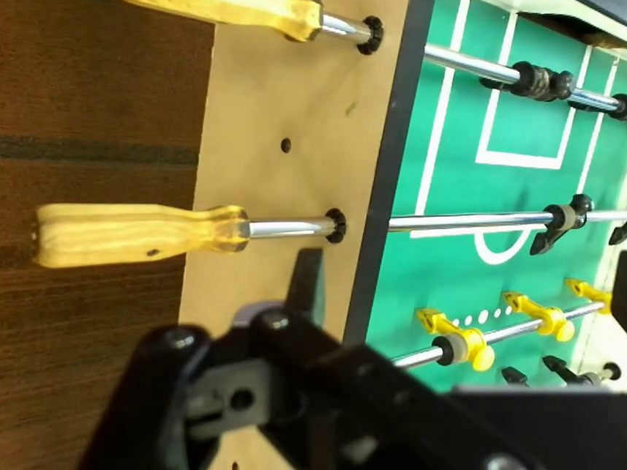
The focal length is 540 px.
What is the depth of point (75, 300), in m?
1.191
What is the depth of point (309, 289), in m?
0.130
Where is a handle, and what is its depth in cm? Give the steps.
Location: (90, 234)
Endpoints: (34, 235), (249, 235)
Size in the image = 249 − 34 = 215 px
True size ≈ 12.3 cm
Distance = focal length × true size ÷ size in the image = 540 × 12.3 ÷ 215 = 30.9 cm
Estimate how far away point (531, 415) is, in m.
0.090
